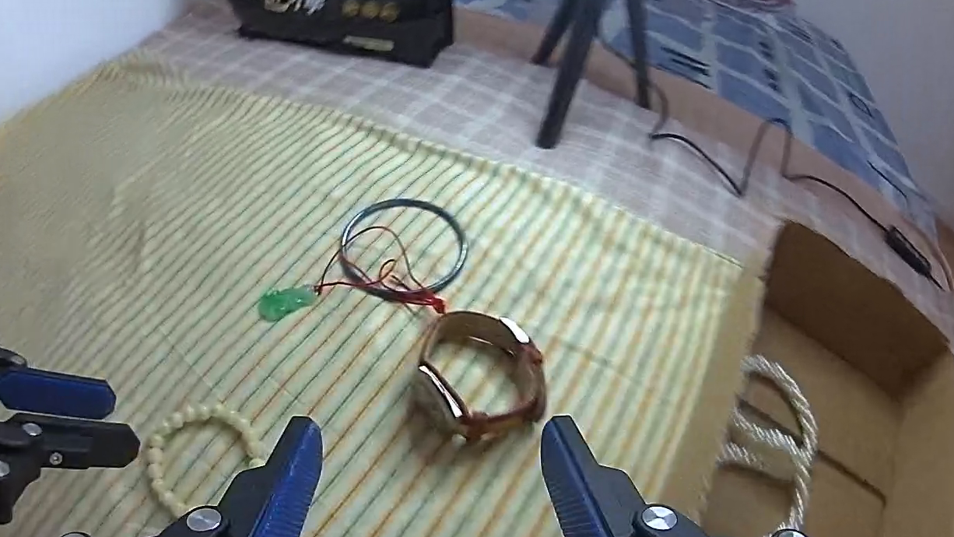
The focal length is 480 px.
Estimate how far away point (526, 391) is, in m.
0.209
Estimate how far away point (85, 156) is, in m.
0.307
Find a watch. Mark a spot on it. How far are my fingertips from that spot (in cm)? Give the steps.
Where the fingertips would meet: at (434, 434), depth ≈ 12.9 cm
Watch: at (439, 401), depth ≈ 19.2 cm
Forward = object depth - fingertip depth = 19.2 - 12.9 = 6.3 cm
Right of the fingertips ≈ 0.2 cm
Down from the fingertips ≈ 0.4 cm
Straight-line distance = sqrt(forward^2 + right^2 + down^2) = sqrt(6.3^2 + 0.2^2 + 0.4^2) = 6.3 cm
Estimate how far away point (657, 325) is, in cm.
23.7
